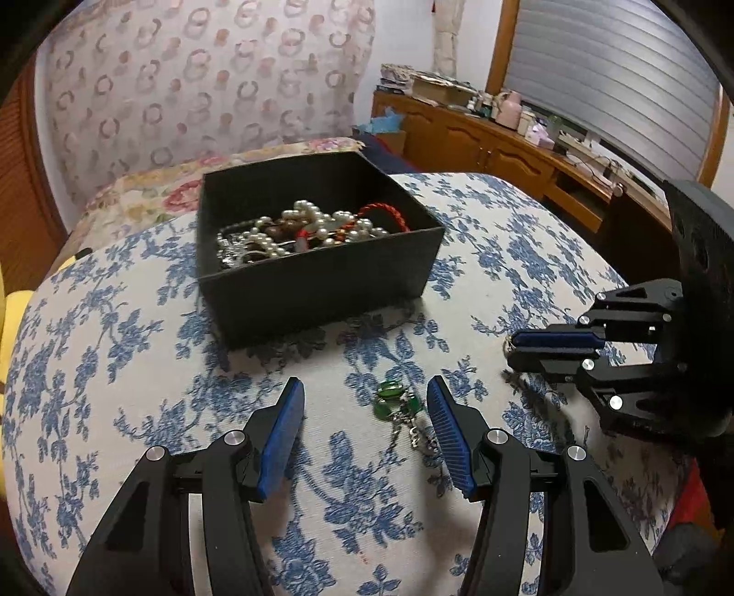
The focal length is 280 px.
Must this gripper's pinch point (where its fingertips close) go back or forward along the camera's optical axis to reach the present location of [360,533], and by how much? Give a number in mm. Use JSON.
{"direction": "back", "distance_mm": 37}

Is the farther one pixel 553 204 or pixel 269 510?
pixel 553 204

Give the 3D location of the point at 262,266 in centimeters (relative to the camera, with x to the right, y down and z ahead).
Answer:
(-4.3, -1.9, 11.0)

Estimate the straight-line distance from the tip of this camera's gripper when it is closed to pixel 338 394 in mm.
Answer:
17

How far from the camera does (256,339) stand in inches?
5.71

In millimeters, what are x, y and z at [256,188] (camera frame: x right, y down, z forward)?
(-86, -97, 194)

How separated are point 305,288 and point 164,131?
199.1 centimetres

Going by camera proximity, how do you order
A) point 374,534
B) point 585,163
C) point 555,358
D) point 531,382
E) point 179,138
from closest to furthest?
point 374,534 → point 555,358 → point 531,382 → point 585,163 → point 179,138

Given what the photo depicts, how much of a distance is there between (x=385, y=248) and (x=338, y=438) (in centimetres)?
9.4

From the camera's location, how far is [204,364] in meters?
0.14

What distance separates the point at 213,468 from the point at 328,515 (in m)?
0.06

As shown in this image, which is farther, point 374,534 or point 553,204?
point 553,204

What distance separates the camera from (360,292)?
15.3 cm

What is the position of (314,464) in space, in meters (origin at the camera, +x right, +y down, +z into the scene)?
(-0.024, 0.069, 0.113)

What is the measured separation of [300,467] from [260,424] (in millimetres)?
41

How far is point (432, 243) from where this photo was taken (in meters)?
0.15

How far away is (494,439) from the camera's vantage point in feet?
0.24

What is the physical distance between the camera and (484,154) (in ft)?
4.00

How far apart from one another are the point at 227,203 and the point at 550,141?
5.049 ft

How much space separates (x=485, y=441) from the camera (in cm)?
7.3

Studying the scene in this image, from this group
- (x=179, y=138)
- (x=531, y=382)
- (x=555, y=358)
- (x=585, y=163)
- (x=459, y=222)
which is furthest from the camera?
(x=179, y=138)

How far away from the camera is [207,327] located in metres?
0.15

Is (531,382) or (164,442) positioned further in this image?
(531,382)

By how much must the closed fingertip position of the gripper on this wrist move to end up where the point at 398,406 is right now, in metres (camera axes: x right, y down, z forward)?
(0.016, 0.011, 0.000)

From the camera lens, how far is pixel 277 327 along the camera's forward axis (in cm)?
14.4

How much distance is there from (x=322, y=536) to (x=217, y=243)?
0.642ft

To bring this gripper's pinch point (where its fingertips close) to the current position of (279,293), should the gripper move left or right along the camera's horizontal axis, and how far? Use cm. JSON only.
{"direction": "left", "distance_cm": 4.0}
